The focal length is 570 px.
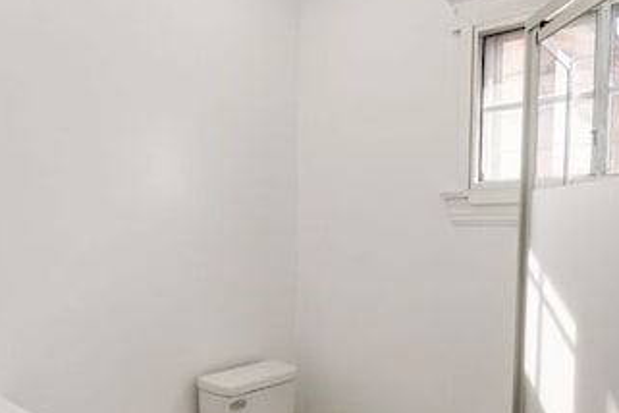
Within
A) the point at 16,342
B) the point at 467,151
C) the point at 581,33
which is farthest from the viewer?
the point at 467,151

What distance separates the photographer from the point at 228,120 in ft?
8.25

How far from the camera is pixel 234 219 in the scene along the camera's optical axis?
2530 millimetres

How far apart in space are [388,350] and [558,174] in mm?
1208

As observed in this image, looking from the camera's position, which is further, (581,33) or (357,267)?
(357,267)

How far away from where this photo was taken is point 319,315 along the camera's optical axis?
2727 mm

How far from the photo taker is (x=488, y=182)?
7.31 feet

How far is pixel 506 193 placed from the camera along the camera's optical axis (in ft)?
6.97

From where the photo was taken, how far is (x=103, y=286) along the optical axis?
80.1 inches

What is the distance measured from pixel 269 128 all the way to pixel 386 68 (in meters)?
0.60

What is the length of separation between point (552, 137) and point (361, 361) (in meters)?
1.38

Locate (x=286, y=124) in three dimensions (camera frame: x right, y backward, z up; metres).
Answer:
(-0.11, -2.81, 0.39)

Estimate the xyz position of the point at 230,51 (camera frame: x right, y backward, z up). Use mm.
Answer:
(-346, -2543, 665)

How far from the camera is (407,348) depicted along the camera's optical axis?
240 centimetres

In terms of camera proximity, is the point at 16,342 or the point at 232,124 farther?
the point at 232,124

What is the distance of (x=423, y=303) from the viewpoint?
2365 mm

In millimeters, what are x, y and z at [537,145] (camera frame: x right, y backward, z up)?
(651, -1662, 168)

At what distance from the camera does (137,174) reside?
2.16m

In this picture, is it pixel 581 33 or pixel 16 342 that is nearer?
pixel 581 33

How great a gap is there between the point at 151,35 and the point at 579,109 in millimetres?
1547

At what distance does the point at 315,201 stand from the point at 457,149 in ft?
2.52

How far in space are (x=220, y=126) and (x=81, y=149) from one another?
0.65 metres

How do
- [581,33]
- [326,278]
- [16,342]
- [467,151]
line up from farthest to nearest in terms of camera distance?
[326,278] → [467,151] → [16,342] → [581,33]
